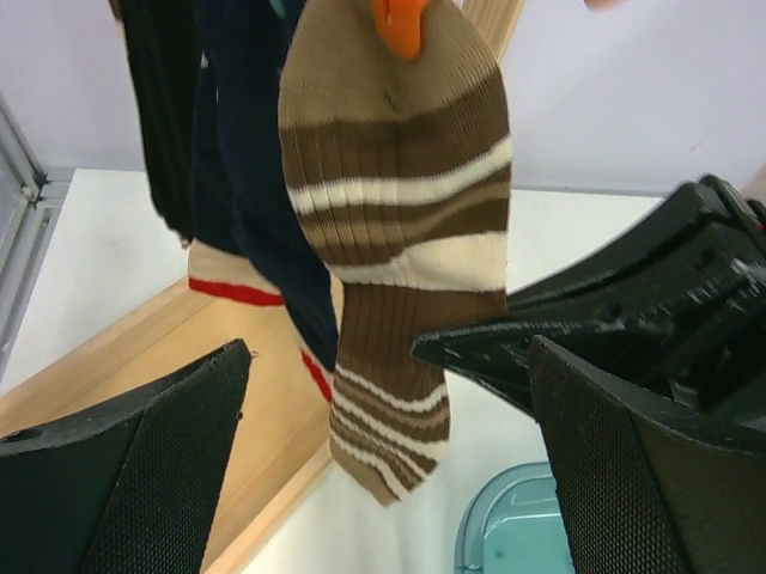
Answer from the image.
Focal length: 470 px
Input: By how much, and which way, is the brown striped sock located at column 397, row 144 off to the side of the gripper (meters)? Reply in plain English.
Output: It's 0.004m to the right.
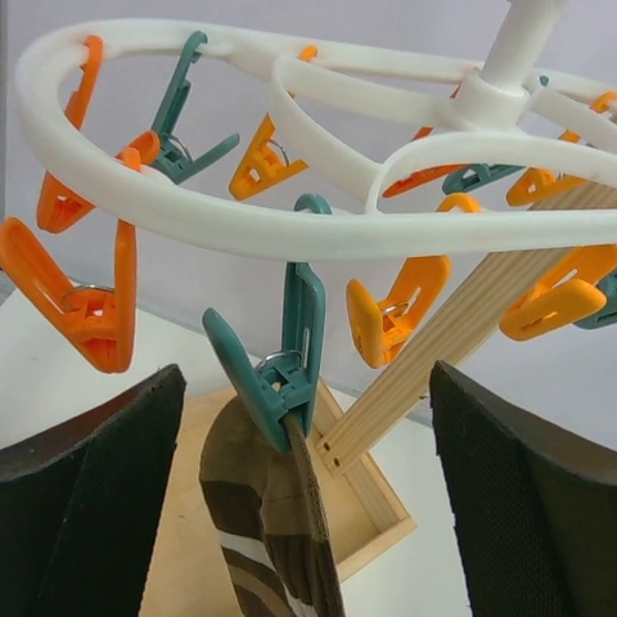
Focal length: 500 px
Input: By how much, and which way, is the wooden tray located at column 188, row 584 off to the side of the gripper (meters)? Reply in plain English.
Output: It's 0.112m to the left.
